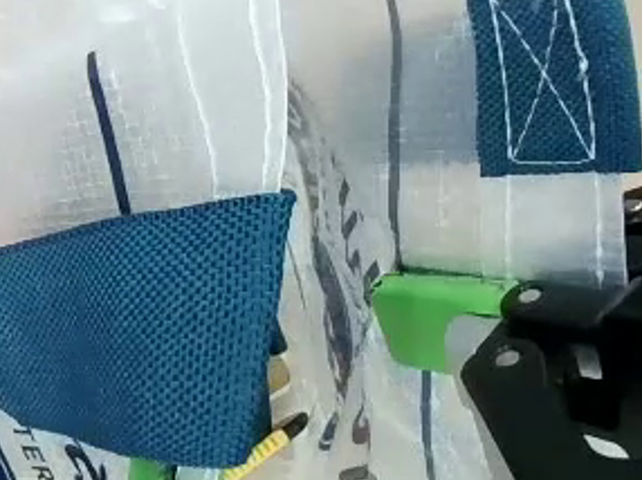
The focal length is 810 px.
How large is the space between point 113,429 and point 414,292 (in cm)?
8.0

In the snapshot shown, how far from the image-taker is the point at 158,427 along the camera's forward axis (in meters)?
0.118

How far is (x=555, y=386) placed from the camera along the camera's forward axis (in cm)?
13.3

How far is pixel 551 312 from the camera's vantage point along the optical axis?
0.145 meters

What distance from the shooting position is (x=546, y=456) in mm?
114

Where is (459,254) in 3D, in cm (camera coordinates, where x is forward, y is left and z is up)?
(17.7, -3.0, -0.3)

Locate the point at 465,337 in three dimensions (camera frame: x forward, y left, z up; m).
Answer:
(0.165, -0.030, -0.020)

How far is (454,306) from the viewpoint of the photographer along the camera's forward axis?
16.9 centimetres

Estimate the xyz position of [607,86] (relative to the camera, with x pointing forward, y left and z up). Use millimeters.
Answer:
(143, -53, 28)

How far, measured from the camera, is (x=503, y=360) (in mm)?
141

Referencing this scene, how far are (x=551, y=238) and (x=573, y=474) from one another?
0.059m

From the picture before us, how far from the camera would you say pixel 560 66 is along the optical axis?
14.8 centimetres

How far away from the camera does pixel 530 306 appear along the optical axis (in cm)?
15.0

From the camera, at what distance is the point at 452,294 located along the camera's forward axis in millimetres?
170
